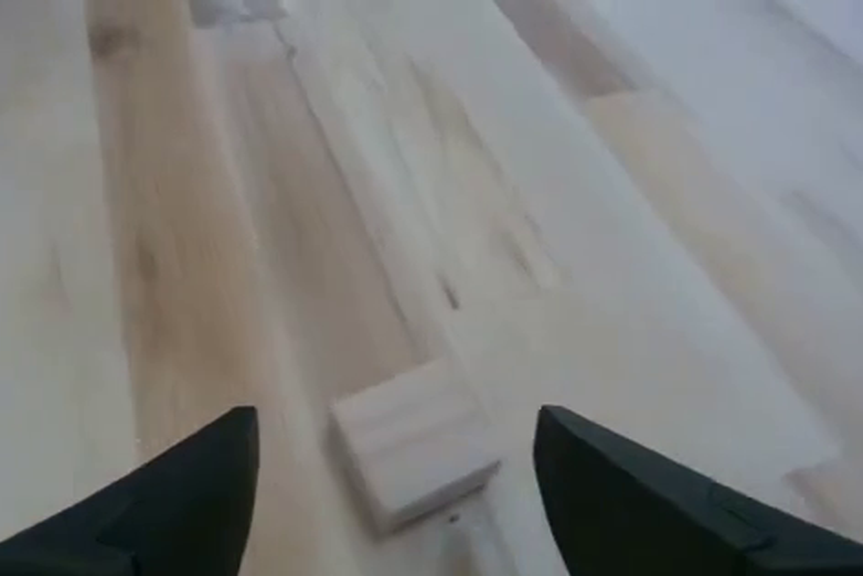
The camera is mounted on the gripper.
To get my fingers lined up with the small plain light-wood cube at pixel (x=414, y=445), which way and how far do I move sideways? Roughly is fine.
Right 5 millimeters

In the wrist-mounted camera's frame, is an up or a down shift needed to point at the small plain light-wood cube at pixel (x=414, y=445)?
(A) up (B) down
(B)

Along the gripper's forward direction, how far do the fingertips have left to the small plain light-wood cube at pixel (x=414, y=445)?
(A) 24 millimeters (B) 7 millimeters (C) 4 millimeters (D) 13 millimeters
(A)

